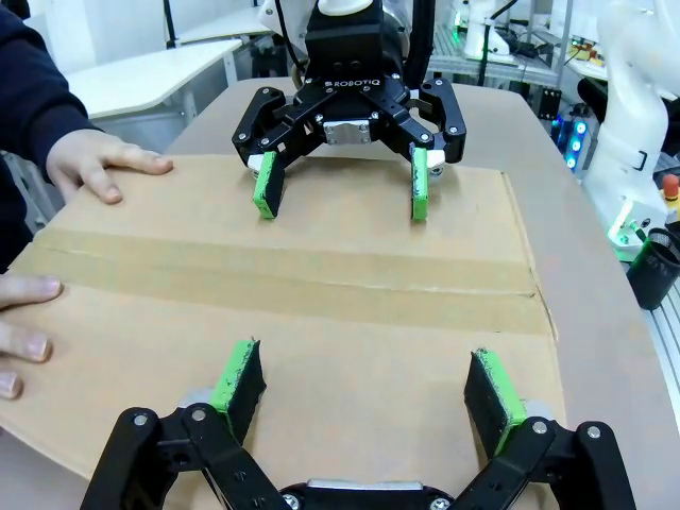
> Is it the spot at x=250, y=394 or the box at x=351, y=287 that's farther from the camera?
The farther one is the box at x=351, y=287.
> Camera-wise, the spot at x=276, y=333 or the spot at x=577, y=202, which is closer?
Closer: the spot at x=276, y=333
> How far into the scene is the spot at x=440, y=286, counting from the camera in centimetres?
It's about 18.9 centimeters away.
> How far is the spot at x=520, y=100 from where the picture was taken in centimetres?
It's about 64.0 centimeters away.
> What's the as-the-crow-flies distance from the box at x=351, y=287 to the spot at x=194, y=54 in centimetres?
I get 118.2 centimeters.
